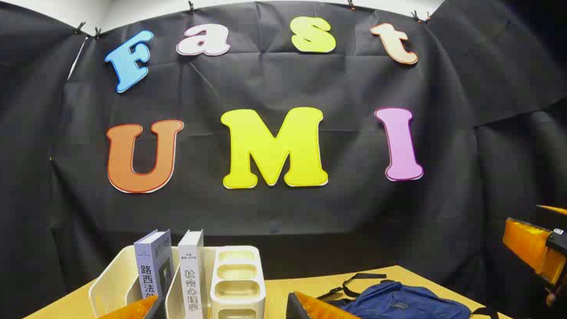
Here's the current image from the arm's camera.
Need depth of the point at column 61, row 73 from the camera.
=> about 69.1 cm
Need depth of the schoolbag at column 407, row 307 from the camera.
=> about 37.6 cm
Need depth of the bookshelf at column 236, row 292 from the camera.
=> about 38.2 cm
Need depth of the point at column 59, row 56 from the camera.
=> about 66.6 cm
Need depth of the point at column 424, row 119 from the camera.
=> about 82.7 cm
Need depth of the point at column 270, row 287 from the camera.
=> about 62.9 cm
